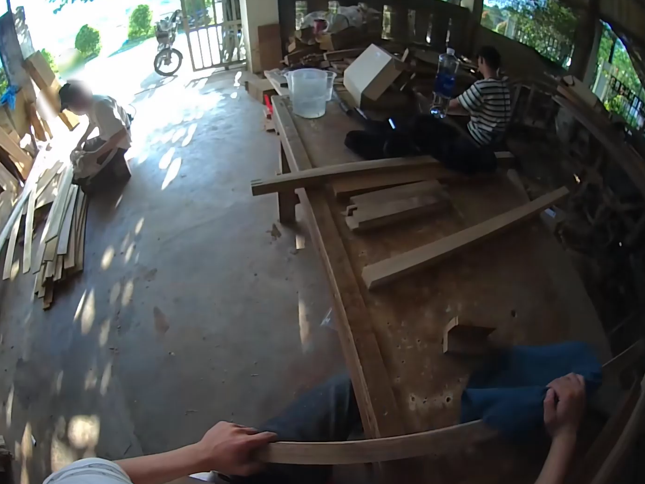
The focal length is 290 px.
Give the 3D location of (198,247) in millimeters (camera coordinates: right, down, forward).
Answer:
(-614, 31, 1336)

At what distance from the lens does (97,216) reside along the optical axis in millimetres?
1483

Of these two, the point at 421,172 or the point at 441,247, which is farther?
the point at 421,172

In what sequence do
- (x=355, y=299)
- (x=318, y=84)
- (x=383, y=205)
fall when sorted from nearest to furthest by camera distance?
(x=355, y=299)
(x=383, y=205)
(x=318, y=84)

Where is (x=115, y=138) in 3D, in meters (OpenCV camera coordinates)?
(-1.380, -0.712, 1.474)

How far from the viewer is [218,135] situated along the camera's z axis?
6.812 ft

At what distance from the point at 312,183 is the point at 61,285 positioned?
1.486 metres

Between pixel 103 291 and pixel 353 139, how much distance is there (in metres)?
1.384

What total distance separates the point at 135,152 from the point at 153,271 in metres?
1.287

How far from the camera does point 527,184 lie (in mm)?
1773

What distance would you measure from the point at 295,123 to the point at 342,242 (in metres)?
0.552

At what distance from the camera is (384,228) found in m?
0.666

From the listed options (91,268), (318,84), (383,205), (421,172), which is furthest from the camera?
(91,268)

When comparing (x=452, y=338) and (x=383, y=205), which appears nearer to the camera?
(x=452, y=338)

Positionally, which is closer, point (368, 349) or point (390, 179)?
point (368, 349)

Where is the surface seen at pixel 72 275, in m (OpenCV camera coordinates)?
(-1.400, 0.203, 1.163)

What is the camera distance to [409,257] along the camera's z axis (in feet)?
1.950

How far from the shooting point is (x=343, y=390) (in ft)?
1.865

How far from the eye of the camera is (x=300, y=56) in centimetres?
257.9

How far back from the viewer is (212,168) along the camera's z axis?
1801 mm

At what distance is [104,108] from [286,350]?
71.25 inches

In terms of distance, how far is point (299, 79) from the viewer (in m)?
0.924

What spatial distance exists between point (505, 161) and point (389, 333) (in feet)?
2.685
